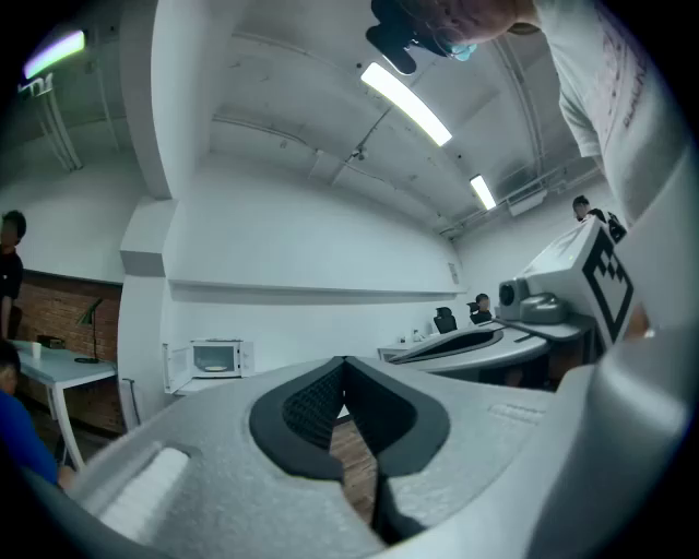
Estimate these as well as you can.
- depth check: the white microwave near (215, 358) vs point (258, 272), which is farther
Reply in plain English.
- Measured from the camera, the farther of the white microwave near (215, 358) and point (258, 272) is point (258, 272).
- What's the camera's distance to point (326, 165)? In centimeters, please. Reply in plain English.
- Seen from the camera, point (326, 165) lies at a depth of 199 cm.
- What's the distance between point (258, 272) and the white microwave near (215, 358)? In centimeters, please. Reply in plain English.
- Measured point to point, point (258, 272) and the white microwave near (215, 358) are 78 cm apart.
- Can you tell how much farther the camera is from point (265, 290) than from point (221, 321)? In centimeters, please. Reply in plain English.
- Relative to the camera, point (265, 290) is deeper than point (221, 321) by 31 cm.
